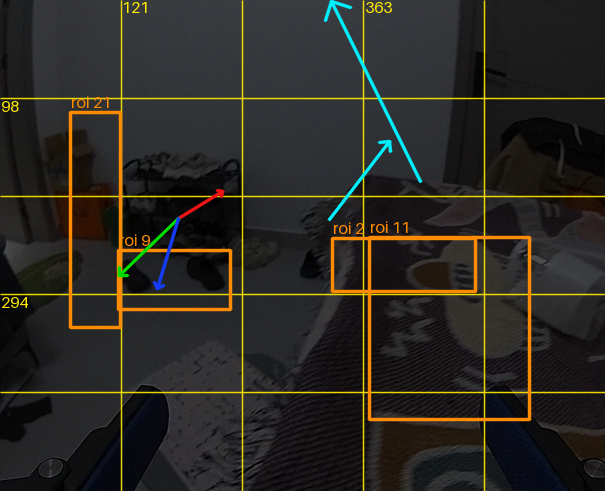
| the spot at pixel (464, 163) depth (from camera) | 1.66 metres |
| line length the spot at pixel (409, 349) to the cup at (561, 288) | 0.15 metres |
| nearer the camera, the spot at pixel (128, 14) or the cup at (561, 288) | the cup at (561, 288) |
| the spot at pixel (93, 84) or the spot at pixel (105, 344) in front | the spot at pixel (105, 344) |
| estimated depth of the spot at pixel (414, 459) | 0.18 metres |
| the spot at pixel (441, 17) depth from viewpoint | 1.39 metres |
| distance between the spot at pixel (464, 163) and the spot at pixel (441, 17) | 0.72 metres |
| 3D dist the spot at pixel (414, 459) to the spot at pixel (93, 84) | 2.43 metres |
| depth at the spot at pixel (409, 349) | 0.26 metres |
